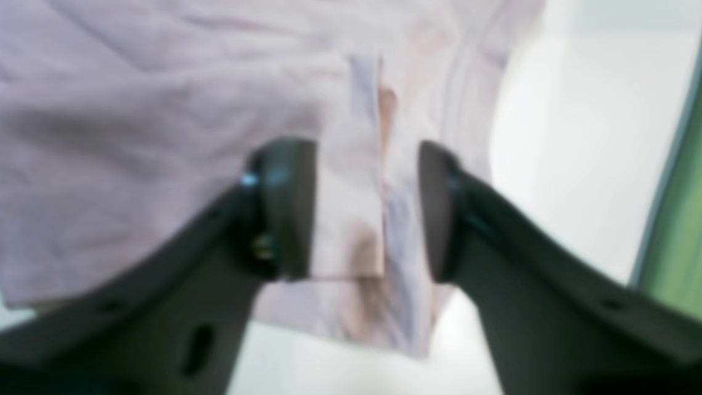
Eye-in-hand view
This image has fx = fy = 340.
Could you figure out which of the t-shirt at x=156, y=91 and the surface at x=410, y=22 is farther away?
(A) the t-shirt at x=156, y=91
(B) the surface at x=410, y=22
B
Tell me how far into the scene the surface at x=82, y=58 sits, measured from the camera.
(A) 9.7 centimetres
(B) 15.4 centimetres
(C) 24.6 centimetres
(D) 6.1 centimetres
B
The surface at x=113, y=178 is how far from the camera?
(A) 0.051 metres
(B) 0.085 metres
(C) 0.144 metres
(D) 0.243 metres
C
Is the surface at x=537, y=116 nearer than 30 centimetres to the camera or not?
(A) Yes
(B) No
A
